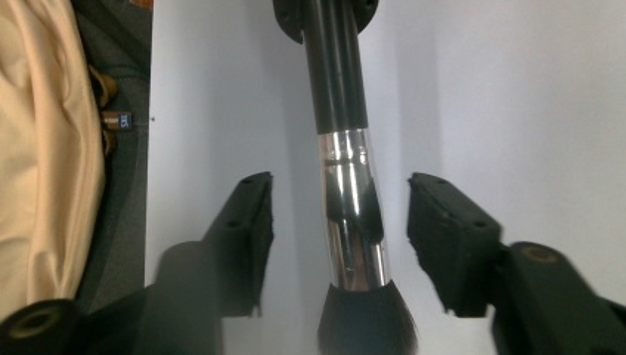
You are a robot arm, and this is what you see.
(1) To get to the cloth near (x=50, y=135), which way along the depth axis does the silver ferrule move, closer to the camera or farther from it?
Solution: farther
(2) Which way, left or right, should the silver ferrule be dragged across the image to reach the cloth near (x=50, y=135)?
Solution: left
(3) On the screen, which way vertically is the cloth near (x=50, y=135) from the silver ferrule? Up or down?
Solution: up
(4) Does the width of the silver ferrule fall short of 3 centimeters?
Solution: yes
